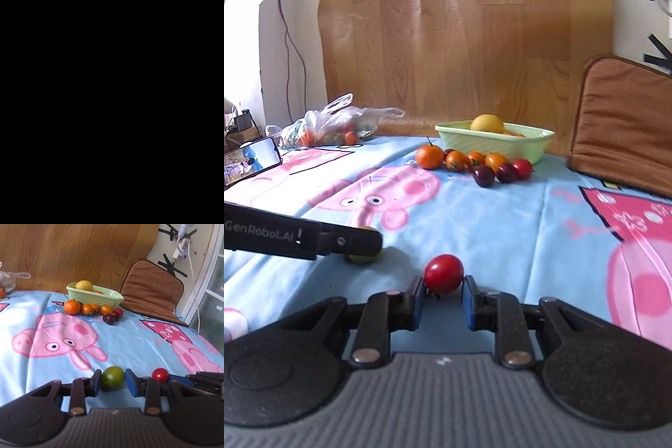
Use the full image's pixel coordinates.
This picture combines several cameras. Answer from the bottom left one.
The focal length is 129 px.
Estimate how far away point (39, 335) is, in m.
0.195
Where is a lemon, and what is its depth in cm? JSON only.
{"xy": [84, 285], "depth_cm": 39.7}
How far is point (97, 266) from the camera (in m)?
0.458
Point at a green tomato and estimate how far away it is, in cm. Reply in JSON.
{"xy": [112, 377], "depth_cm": 14.1}
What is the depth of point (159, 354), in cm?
26.5
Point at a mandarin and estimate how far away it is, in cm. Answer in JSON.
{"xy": [72, 307], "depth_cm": 28.0}
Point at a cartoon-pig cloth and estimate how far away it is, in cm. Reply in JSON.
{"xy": [129, 341], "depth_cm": 27.2}
